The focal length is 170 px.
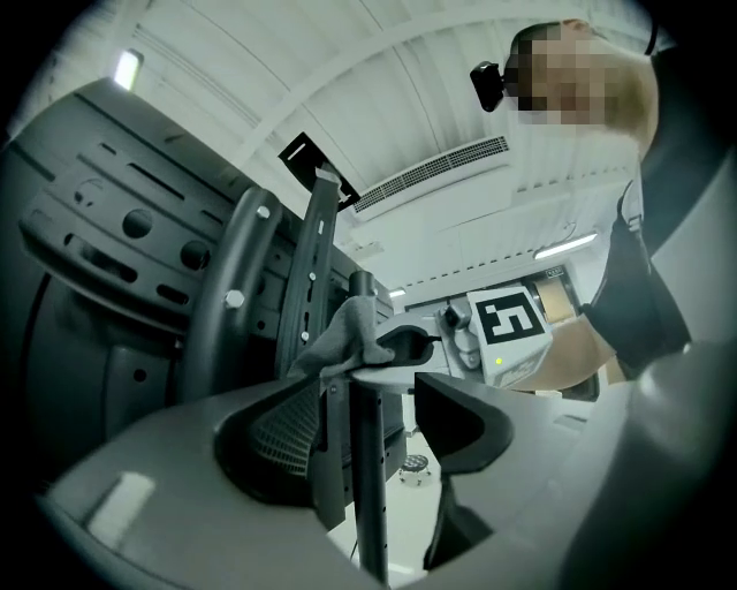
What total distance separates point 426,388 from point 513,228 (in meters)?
3.028

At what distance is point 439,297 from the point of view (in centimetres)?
365.5

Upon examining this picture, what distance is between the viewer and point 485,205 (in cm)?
137.7

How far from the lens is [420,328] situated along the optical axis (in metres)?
0.189

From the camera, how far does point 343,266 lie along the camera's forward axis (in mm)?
527

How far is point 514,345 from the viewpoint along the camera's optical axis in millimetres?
113

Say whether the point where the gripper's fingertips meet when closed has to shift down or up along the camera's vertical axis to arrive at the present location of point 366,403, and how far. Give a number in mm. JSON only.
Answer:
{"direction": "down", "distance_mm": 109}

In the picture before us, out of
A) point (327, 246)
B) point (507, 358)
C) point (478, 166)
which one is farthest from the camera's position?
point (478, 166)

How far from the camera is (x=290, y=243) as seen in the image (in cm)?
35.4

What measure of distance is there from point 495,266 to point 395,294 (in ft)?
6.759

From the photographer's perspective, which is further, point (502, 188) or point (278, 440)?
point (502, 188)

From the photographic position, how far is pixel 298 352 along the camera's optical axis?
7.91 inches

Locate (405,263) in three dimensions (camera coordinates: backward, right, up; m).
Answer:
(-2.856, 0.651, 0.482)

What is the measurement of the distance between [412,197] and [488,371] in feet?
5.150

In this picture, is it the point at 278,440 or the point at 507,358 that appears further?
the point at 507,358

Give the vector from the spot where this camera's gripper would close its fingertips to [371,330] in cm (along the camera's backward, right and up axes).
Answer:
(-2.7, -0.5, 2.3)

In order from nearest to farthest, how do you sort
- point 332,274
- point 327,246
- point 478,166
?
1. point 327,246
2. point 332,274
3. point 478,166

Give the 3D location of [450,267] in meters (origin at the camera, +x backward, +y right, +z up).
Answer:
(-3.055, 1.566, 0.450)

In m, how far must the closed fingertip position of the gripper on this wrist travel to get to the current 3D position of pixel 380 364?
0.058

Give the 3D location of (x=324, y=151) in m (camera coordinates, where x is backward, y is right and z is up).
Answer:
(-1.193, -0.357, 1.168)

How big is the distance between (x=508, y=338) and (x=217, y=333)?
22.2 centimetres

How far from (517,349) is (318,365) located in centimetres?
17.9

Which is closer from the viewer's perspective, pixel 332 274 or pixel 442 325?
pixel 442 325

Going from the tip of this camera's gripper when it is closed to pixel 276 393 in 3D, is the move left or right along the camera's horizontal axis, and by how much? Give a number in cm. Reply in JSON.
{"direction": "left", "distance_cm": 4.4}

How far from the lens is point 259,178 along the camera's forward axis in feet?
4.323

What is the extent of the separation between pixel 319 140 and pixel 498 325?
1.651m

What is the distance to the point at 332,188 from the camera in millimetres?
369
